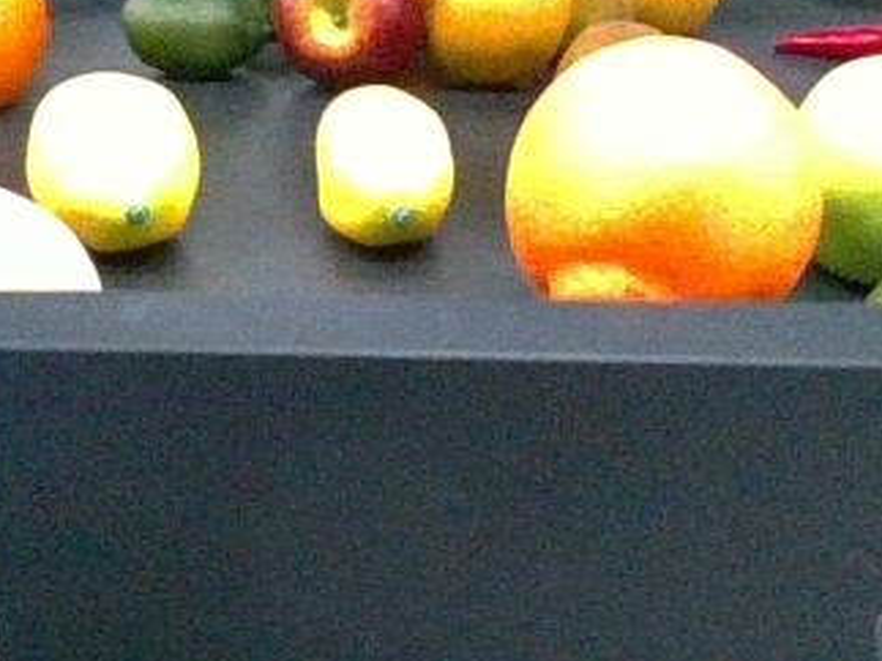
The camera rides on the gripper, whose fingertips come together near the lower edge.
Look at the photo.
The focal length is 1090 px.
The distance separating the large orange fruit from the fingertips is 215 mm.
